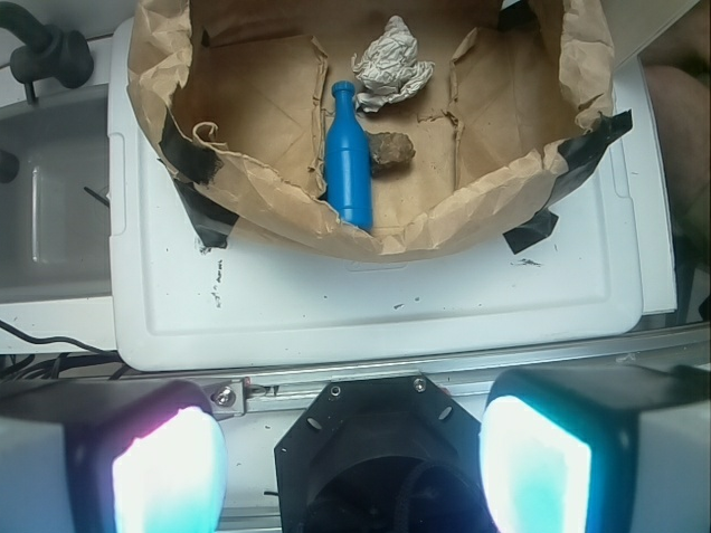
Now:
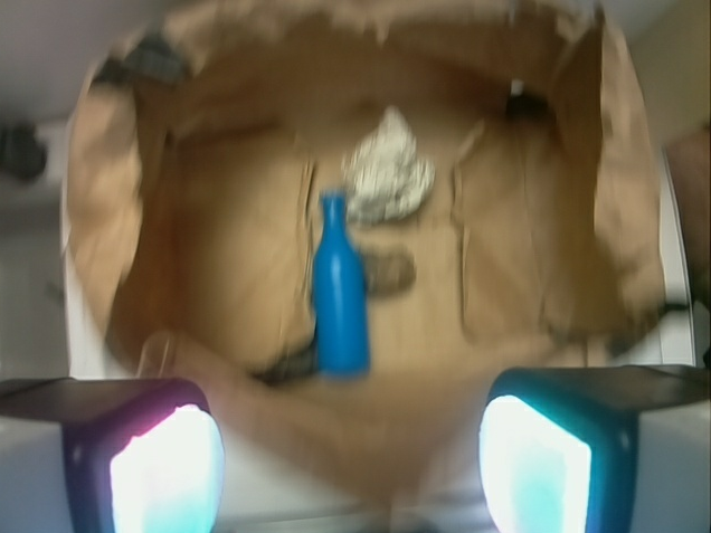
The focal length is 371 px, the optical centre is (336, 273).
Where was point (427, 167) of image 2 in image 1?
[426, 63]
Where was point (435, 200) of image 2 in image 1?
[433, 98]
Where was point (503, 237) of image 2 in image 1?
[493, 132]
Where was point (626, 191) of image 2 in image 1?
[584, 50]
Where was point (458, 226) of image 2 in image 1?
[453, 121]
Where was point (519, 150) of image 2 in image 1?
[508, 58]
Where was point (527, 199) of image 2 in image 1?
[515, 100]
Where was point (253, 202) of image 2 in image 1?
[274, 96]
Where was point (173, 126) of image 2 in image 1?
[210, 27]
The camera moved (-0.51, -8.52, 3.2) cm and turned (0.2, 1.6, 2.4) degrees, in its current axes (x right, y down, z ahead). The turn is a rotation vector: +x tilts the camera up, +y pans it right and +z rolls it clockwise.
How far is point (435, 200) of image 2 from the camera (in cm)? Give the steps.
Match in image 1: (433, 98)
Lens distortion: small
Without the rotation = (433, 98) rotated by (-0.2, -1.6, -2.4) degrees = (415, 97)
Shift in y = 97 − 200 = -103 px
Pixels from centre = 97 − 273 = -176 px
Depth = (focal length × move down − pixels from centre × move ahead) / shift = (371 × (-8.52) − (-176) × 3.2) / (-103) = (-3160.92 − (-563.2)) / (-103) = -2597.72 / (-103) = 25.2 cm
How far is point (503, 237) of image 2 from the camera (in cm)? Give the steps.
Match in image 1: (493, 132)
Lens distortion: small
Without the rotation = (493, 132) rotated by (-0.2, -1.6, -2.4) degrees = (475, 129)
Shift in y = 129 − 237 = -108 px
Pixels from centre = 129 − 273 = -144 px
Depth = (focal length × move down − pixels from centre × move ahead) / shift = (371 × (-8.52) − (-144) × 3.2) / (-108) = (-3160.92 − (-460.8)) / (-108) = -2700.12 / (-108) = 25.0 cm
